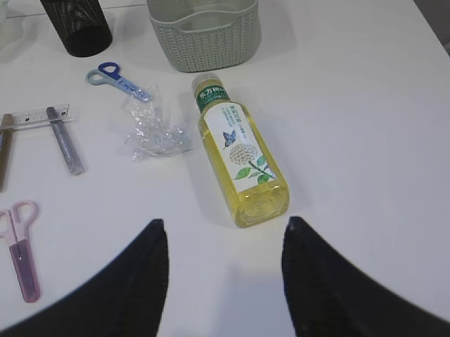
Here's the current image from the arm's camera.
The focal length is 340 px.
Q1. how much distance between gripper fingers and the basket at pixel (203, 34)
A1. Roughly 38.3 cm.

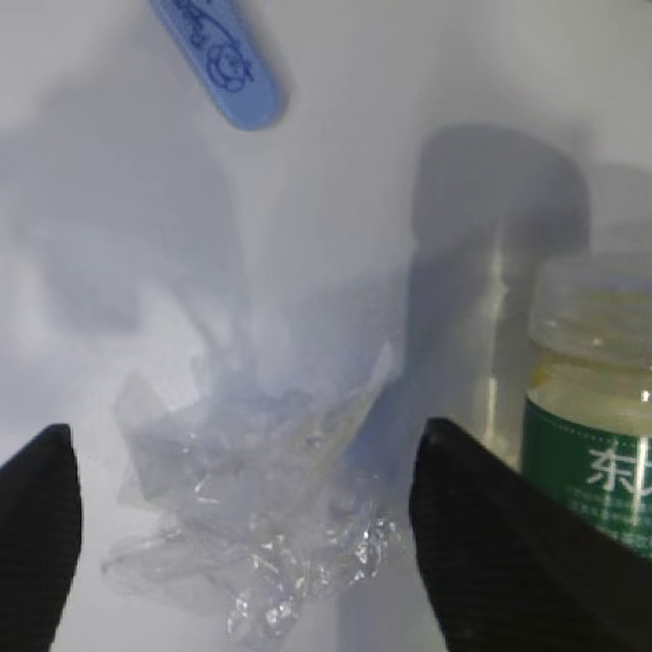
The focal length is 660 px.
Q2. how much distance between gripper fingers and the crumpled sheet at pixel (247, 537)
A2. Roughly 7.7 cm.

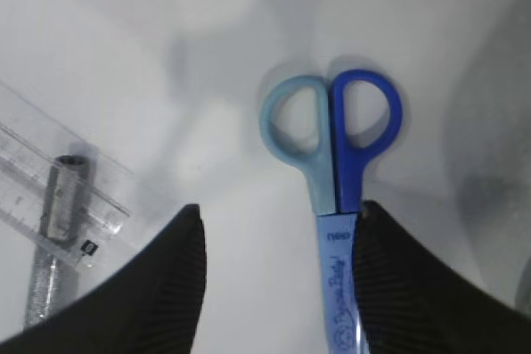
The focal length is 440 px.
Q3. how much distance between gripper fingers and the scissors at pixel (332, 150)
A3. Roughly 5.2 cm.

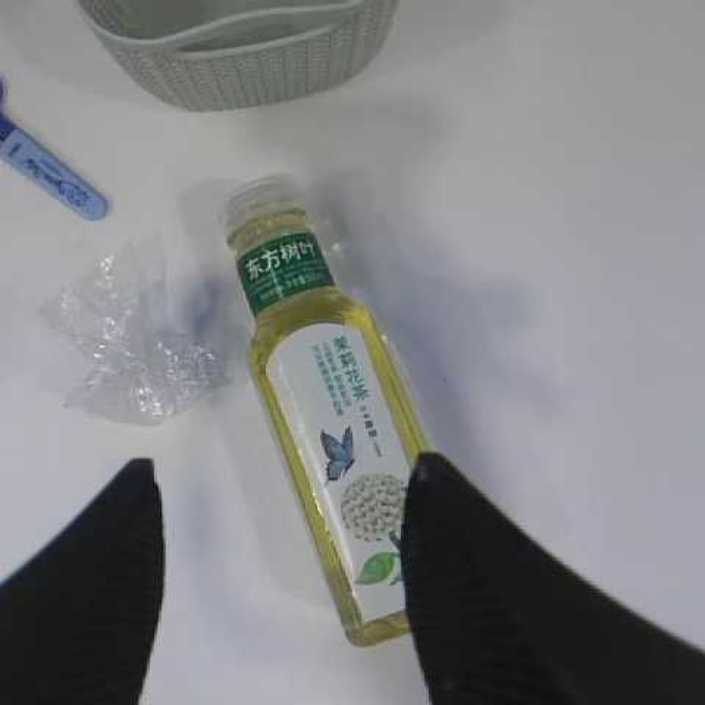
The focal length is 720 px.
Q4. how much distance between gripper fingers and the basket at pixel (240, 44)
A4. Roughly 23.8 cm.

